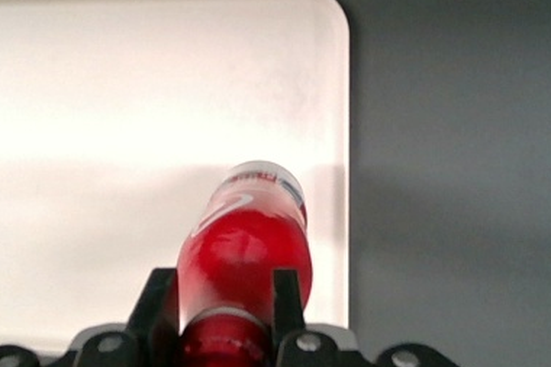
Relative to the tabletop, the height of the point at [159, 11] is 0.000 m.
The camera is 0.388 m above the tabletop.
